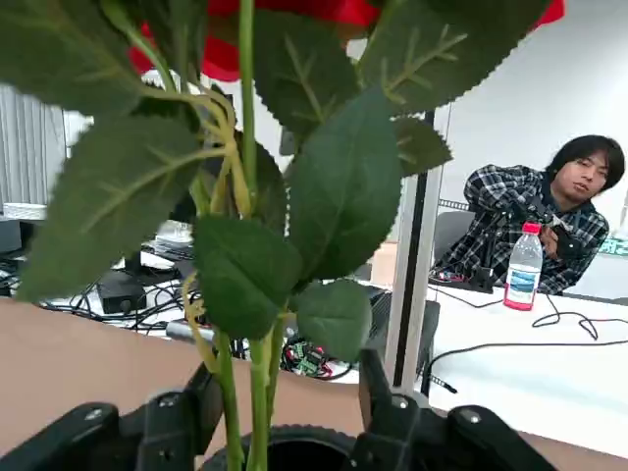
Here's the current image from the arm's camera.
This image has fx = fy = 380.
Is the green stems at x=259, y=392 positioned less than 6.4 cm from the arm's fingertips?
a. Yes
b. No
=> a.
